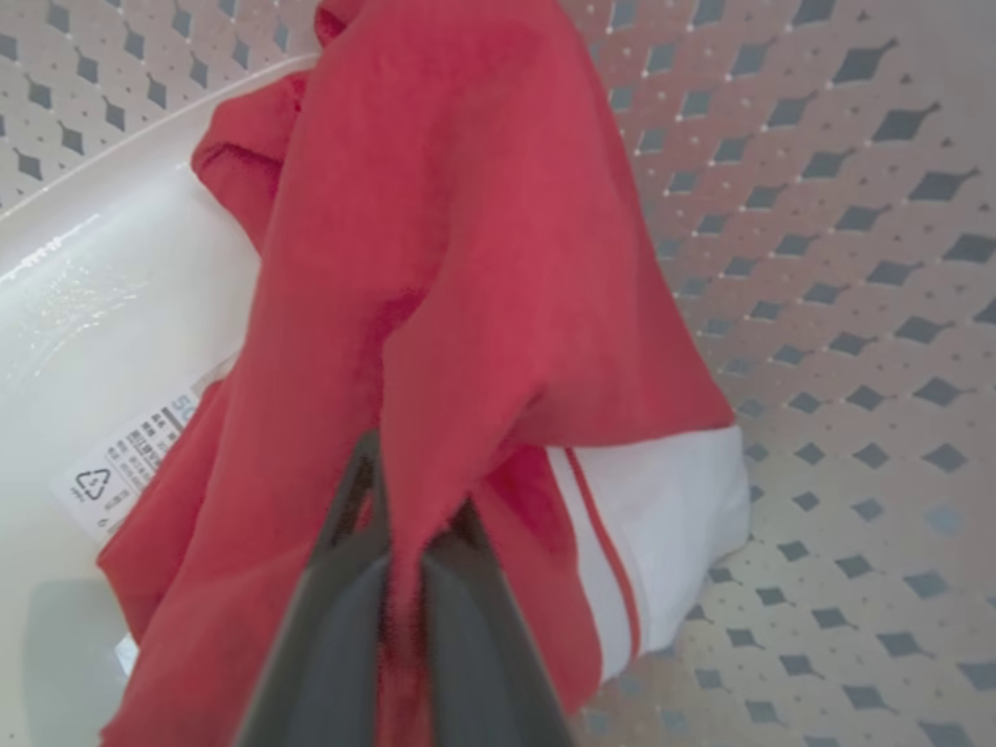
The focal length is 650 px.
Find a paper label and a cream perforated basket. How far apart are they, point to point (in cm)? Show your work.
Paper label: pixel (135, 457), depth: about 18.5 cm
Cream perforated basket: pixel (890, 278), depth: about 11.3 cm
Offset in the image plane: about 17.0 cm
Depth offset = 18.5 - 11.3 = 7.2 cm
Distance = sqrt(offset in the image plane^2 + depth offset^2) = sqrt(17.0^2 + 7.2^2) = 18.5 cm
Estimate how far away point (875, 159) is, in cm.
10.5
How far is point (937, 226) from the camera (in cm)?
10.3
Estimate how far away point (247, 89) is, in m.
0.175
